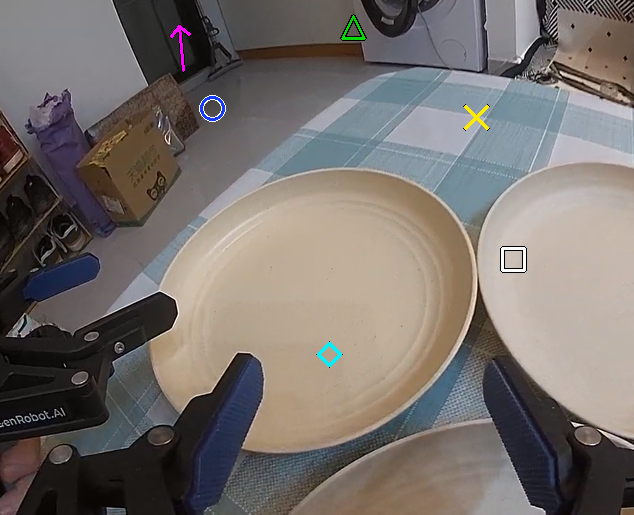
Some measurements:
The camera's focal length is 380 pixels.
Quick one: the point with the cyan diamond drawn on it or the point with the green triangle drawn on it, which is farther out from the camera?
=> The point with the green triangle drawn on it
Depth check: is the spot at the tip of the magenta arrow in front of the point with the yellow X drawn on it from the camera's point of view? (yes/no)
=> No
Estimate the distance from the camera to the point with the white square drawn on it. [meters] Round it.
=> Around 0.20 m
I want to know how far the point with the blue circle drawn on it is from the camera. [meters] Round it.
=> Around 1.87 m
